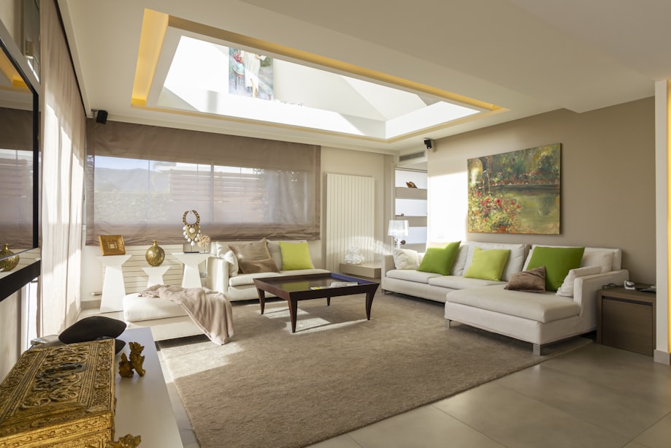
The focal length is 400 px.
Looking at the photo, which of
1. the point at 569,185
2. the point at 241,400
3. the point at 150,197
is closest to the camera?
the point at 241,400

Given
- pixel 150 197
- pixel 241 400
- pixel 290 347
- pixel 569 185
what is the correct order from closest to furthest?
pixel 241 400
pixel 290 347
pixel 569 185
pixel 150 197

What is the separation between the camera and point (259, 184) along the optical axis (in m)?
6.82

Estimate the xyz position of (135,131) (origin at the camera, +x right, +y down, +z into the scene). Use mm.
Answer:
(-2871, -1333, 5881)

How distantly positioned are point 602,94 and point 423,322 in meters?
3.05

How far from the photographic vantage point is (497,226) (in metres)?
5.69

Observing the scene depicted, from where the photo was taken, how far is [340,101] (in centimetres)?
693

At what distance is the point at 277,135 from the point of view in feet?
22.0

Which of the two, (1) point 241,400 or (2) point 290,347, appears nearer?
(1) point 241,400

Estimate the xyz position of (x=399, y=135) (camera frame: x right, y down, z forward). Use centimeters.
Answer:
(107, -149, 675)

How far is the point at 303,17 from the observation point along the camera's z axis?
8.88 ft

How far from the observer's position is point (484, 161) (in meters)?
5.93

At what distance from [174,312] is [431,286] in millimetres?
3185

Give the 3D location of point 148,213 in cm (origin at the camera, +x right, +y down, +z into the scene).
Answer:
(-271, -16, 594)

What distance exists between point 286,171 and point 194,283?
249 cm

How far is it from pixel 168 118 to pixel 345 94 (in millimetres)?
2894

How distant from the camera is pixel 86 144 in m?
5.57

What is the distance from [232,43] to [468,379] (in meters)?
3.30

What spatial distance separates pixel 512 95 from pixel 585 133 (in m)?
1.10

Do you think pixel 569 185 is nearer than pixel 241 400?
No

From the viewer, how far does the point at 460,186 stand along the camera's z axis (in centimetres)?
639

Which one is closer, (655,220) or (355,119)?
(655,220)

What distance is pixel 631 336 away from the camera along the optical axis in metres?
3.61
